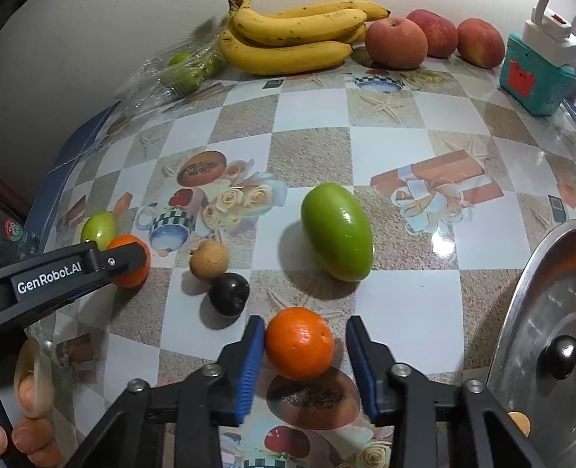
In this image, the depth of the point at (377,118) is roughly 0.195 m.
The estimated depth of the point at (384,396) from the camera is 0.061 m.
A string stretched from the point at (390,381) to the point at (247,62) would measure 0.330 m.
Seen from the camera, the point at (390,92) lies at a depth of 0.209 m.
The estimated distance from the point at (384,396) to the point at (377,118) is 0.207 m.
